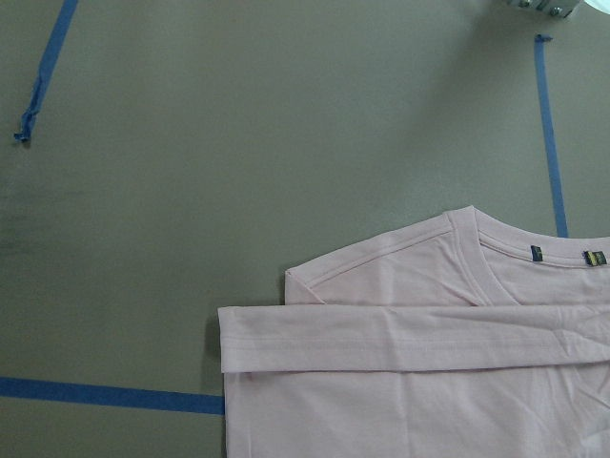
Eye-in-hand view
Measured from the camera, the spot at pixel column 422, row 39 is fifteen inches away.
Seen from the camera, the spot at pixel column 7, row 171 lies at a depth of eleven inches.
The camera is separated from the spot at pixel column 128, row 241 by eleven inches.
Seen from the camera, the spot at pixel column 606, row 69 lies further off than the spot at pixel column 470, row 283 by about four inches.
The camera sees the spot at pixel column 317, row 314 at a depth of eleven inches.
Measured point to point, the spot at pixel column 470, row 283 and the spot at pixel column 317, row 314 are five inches apart.
By my estimate, the spot at pixel column 393, row 55 is fifteen inches from the camera.
The estimated distance from the spot at pixel column 422, row 39 to the spot at pixel column 128, row 241 is twelve inches.
